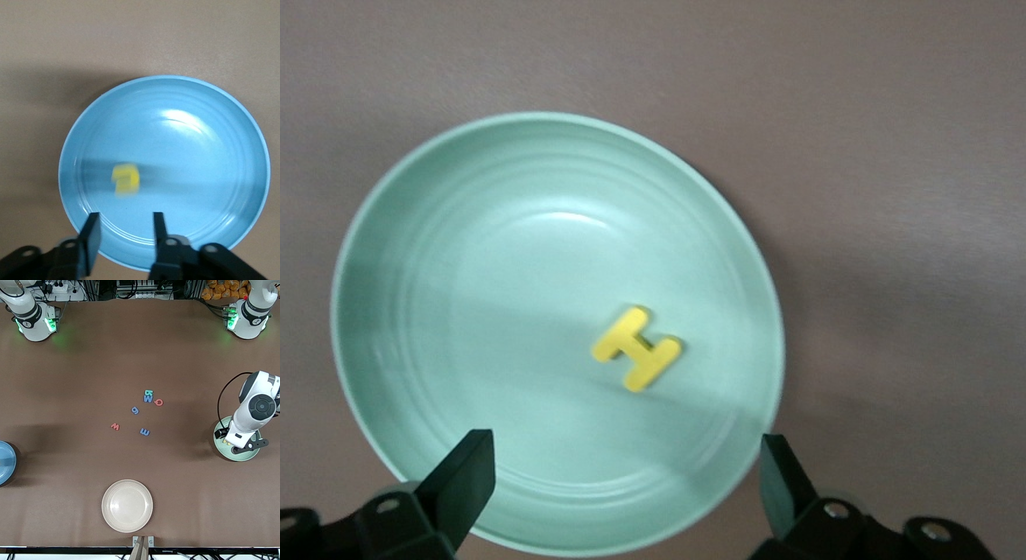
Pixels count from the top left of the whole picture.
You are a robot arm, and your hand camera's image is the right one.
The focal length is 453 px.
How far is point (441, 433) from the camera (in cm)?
22.7
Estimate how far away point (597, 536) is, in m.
0.213
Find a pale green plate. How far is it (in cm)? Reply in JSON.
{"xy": [421, 268], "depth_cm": 21.5}
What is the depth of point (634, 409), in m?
0.219
